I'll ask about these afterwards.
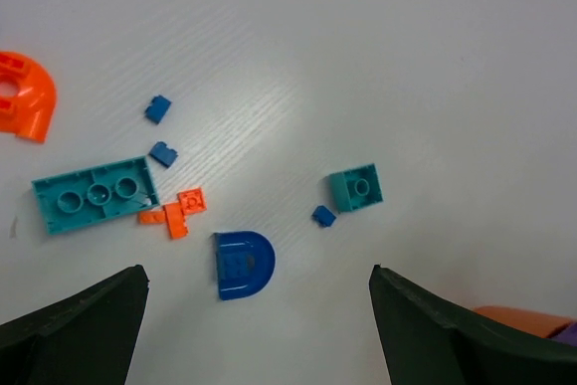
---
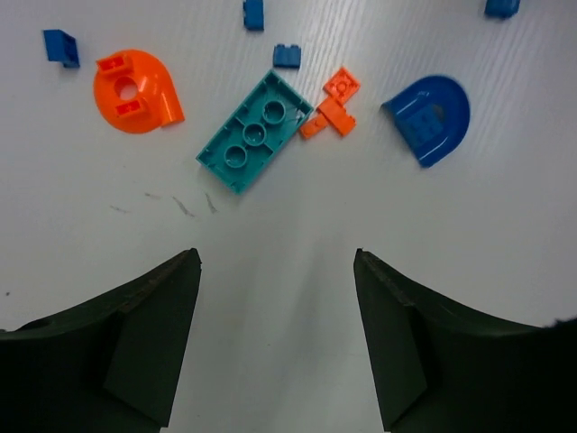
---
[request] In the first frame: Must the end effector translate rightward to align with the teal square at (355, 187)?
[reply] Yes.
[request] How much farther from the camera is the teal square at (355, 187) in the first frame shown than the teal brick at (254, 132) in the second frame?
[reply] 9.5 centimetres.
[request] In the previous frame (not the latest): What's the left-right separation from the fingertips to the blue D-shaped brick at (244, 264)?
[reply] 1.3 centimetres left.
